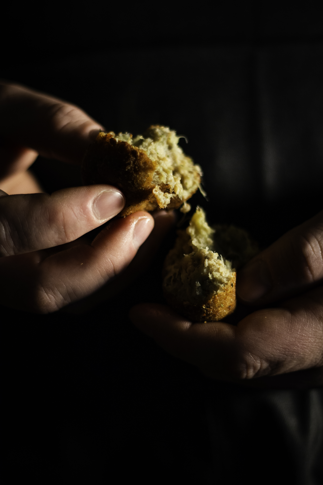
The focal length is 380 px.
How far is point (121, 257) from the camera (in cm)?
17.9
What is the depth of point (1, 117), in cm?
19.9
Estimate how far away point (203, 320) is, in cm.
17.7
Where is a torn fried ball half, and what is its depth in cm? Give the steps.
Position in the image: (144, 168)
Endpoints: (86, 153), (200, 185)
Span in the image = sqrt((200 - 86)**2 + (185 - 153)**2) = 118 px
Physical span ~ 5.0 cm
Depth = focal length * physical span / span in the image = 380 * 5.0 / 118 = 16.1 cm
